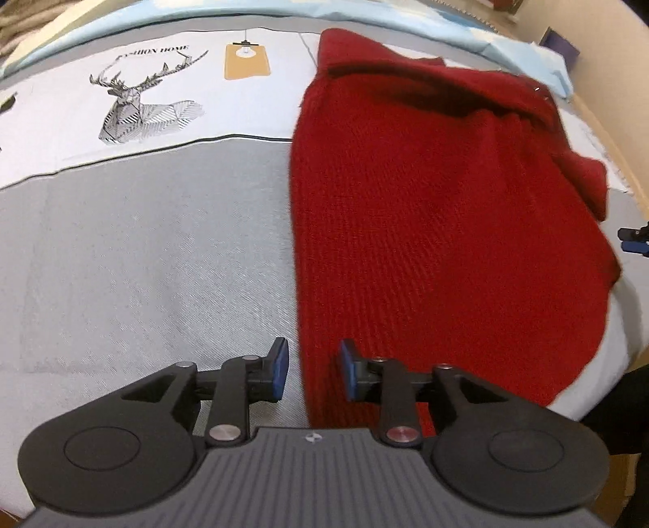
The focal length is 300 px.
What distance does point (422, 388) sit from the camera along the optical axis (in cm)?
9.3

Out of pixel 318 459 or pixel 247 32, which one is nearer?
pixel 318 459

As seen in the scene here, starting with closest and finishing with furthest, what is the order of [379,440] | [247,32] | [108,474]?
[108,474], [379,440], [247,32]

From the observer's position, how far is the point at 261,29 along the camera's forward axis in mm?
411

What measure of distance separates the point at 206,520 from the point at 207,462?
1.6cm

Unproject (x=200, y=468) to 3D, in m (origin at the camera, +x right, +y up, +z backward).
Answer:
(-0.023, -0.039, -0.048)

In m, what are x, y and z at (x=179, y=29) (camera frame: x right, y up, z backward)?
(-0.260, 0.460, -0.391)

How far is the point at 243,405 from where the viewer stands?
0.239 ft

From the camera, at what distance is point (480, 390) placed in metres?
0.079

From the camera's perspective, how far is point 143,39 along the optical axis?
36.6cm

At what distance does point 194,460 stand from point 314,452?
0.082ft

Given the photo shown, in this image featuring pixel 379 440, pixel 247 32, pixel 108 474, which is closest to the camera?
pixel 108 474

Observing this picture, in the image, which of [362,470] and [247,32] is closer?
[362,470]

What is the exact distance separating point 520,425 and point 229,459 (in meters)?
0.068

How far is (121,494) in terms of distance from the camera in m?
0.035

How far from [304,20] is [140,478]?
2.289 ft

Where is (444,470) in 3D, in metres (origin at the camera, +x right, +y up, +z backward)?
(0.025, -0.039, -0.047)

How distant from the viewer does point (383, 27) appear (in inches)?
20.30

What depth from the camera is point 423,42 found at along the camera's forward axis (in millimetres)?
525

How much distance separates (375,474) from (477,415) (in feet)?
0.106

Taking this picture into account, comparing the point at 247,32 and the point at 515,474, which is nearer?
the point at 515,474

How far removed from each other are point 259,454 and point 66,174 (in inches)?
13.44

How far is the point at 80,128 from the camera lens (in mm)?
259
